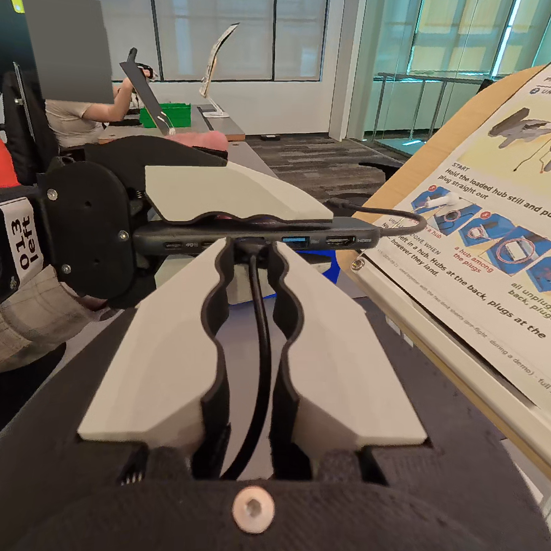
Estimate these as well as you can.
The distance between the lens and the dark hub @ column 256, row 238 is 156 millimetres.
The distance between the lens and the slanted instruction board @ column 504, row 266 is 233 millimetres.
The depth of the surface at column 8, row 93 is 1680 millimetres.
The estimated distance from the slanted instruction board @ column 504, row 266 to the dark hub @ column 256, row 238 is 176 millimetres.
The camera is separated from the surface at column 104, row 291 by 180 millimetres.
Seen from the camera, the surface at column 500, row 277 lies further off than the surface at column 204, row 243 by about 71 millimetres.
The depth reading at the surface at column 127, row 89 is 1785 millimetres.
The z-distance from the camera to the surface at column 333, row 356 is 81 millimetres.
